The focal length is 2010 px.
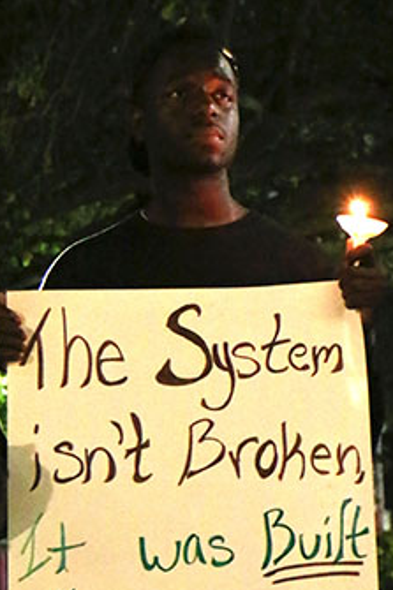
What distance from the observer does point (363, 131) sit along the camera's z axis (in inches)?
754

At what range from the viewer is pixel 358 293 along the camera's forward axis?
4.17 m

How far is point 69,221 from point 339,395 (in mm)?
13841

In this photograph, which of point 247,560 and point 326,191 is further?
point 326,191

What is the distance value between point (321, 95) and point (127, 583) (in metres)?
13.8

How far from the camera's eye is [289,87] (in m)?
17.5

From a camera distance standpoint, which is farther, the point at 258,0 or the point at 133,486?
the point at 258,0

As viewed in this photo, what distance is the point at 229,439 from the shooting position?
168 inches

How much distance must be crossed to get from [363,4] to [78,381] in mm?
13959

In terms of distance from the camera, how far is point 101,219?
18535 mm

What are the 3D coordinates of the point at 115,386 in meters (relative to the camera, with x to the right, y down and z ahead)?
(-0.17, 0.20, 4.29)

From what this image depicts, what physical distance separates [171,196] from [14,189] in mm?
11832

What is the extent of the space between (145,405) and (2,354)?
12.7 inches

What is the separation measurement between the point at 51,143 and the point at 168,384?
11.4 metres

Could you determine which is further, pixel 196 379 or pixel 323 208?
pixel 323 208

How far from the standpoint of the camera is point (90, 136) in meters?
16.3

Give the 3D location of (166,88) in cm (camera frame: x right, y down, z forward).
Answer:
(-7, -45, 442)

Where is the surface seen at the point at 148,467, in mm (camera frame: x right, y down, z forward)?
(-101, 366, 4257)

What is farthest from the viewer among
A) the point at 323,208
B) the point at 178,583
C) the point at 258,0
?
the point at 323,208

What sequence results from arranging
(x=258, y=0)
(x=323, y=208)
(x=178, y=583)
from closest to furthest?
1. (x=178, y=583)
2. (x=258, y=0)
3. (x=323, y=208)

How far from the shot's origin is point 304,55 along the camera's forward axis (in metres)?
17.4

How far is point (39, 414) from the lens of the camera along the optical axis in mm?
4261

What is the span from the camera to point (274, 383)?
4.29 metres
